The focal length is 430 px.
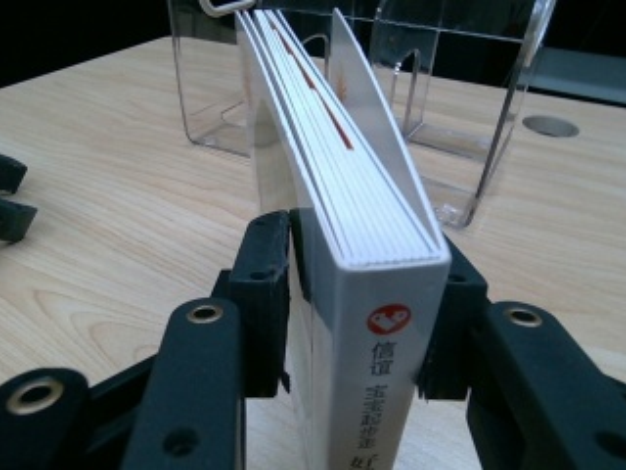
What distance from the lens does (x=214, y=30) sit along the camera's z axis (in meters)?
0.34

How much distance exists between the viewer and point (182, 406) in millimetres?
51

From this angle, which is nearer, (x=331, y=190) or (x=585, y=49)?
(x=331, y=190)

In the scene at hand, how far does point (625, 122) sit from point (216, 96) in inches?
15.48

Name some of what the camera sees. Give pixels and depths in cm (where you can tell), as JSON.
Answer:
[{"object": "organizer", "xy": [437, 89]}, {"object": "book", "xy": [351, 196], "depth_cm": 7.4}]

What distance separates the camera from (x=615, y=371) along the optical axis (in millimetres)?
195

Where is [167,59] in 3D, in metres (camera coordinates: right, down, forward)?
(-0.193, -0.232, 0.556)

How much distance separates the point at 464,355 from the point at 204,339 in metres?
0.05

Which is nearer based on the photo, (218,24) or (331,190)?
(331,190)

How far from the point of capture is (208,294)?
0.23 m

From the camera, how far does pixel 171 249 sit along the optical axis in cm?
25.5

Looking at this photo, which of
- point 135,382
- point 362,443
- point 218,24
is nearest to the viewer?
point 135,382

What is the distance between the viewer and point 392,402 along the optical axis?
81mm

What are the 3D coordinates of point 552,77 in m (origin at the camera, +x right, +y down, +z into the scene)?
(0.901, -0.593, 1.608)

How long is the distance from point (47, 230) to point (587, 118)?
0.48 metres

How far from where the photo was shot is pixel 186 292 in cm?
22.8

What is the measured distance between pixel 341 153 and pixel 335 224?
0.02 meters

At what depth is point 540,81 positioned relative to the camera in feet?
5.39
